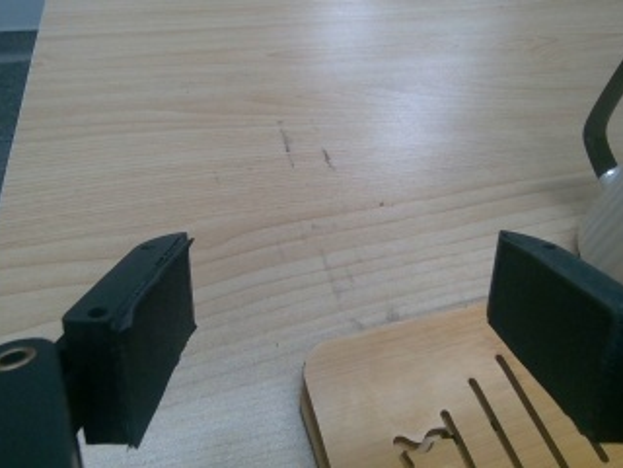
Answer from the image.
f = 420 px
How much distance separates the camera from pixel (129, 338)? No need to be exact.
Somewhere near 7 cm.
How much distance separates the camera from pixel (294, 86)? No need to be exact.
Somewhere near 29 cm.
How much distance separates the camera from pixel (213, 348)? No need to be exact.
Somewhere near 17 cm.
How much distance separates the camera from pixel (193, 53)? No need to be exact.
Somewhere near 30 cm.
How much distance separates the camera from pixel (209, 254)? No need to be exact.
Somewhere near 19 cm.
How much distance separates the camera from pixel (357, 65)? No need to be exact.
Somewhere near 31 cm.
